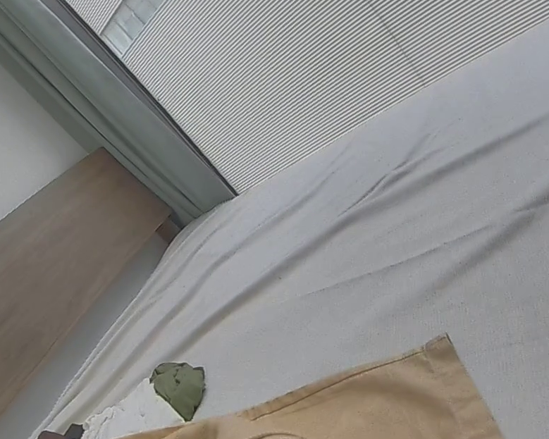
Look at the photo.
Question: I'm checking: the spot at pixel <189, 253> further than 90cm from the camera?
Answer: yes

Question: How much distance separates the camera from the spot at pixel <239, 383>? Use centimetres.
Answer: 43.0cm

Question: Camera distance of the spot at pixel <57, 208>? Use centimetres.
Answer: 108.5cm

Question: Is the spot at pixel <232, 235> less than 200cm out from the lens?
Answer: yes

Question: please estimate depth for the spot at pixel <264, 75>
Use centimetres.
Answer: 114.1cm

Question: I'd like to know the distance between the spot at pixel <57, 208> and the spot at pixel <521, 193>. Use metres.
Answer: 1.216m

